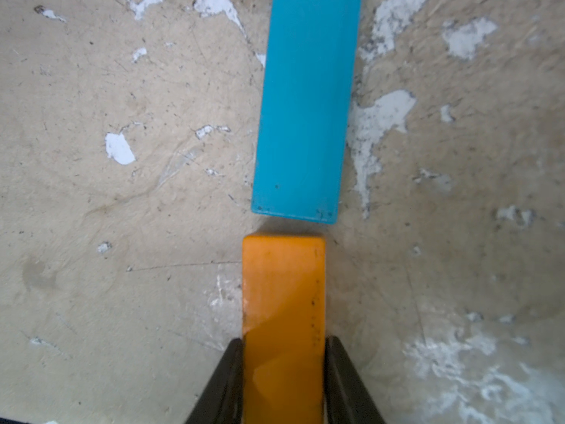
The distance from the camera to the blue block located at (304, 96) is eighty-four millimetres.
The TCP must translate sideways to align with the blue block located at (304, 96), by seven millimetres to the right.
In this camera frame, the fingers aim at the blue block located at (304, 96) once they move up.
